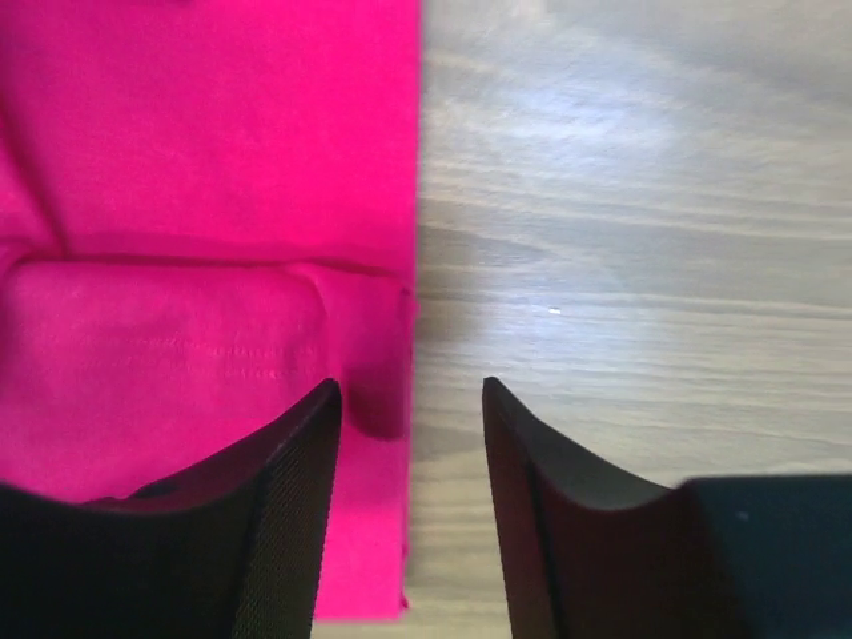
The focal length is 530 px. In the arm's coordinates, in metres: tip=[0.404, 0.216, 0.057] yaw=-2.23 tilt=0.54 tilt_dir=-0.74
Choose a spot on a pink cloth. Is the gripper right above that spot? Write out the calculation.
Pink cloth: pixel (208, 156)
Going straight down, the gripper lands at: (409, 364)
Error right in the image ≈ -0.059 m
Error up in the image ≈ 0.064 m
Image right, in the arm's axes = (cos(yaw), sin(yaw)) = (cos(-2.23), sin(-2.23)) = (-0.612, -0.790)
Image up, in the arm's axes = (-sin(yaw), cos(yaw)) = (0.790, -0.612)
Move = error right × image right + error up × image up = -0.059 × (-0.612, -0.790) + 0.064 × (0.790, -0.612) = (0.087, 0.007) m
New position = tip + move = (0.404, 0.216) + (0.087, 0.007) = (0.491, 0.223) m
Length of the move = √(0.087² + 0.007²) = 0.087 m
Lined up (within 0.02 m)? 0.087 ≥ 0.02, so no
